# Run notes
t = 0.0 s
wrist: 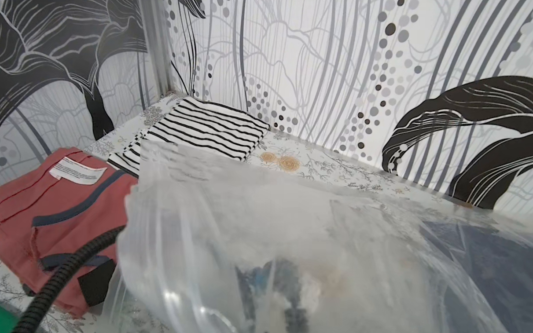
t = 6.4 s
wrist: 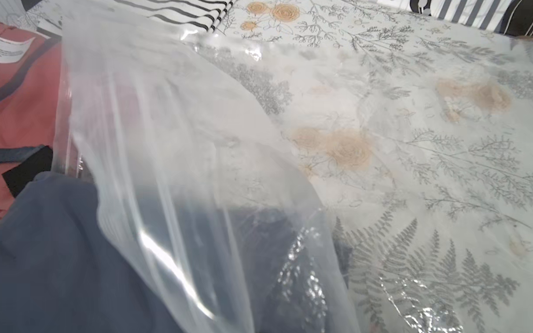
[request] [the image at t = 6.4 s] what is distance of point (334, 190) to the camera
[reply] 27.3 cm
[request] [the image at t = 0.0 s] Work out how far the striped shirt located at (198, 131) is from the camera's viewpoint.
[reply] 57.8 cm
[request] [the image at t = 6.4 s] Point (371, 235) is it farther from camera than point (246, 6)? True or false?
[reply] false
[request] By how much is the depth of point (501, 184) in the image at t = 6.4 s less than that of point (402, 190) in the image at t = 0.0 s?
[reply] 24.6 cm
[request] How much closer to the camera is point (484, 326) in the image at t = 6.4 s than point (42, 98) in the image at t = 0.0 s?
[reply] 27.6 cm
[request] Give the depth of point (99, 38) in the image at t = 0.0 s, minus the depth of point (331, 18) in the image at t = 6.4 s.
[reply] 14.4 cm
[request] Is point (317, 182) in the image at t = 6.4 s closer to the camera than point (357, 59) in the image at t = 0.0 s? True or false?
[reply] true
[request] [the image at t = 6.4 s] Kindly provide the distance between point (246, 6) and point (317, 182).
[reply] 27.7 cm
